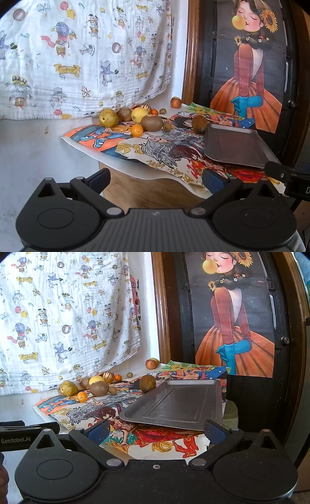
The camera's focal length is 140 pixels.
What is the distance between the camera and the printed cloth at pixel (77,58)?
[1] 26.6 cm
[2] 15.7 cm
[1] 26.6 cm
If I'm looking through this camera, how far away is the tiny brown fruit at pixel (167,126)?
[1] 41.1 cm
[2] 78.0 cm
[1] 41.1 cm
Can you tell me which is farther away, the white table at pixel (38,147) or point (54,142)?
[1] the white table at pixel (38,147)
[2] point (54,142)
[2] point (54,142)
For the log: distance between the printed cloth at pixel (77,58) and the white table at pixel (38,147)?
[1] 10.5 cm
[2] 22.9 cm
[2] 22.9 cm
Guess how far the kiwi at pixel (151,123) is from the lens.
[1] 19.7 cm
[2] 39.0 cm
[2] 39.0 cm
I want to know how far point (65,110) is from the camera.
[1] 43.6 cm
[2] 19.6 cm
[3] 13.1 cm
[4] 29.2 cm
[4] 29.2 cm
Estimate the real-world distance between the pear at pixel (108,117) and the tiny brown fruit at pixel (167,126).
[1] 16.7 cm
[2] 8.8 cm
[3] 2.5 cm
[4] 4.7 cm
[1] 16.7 cm
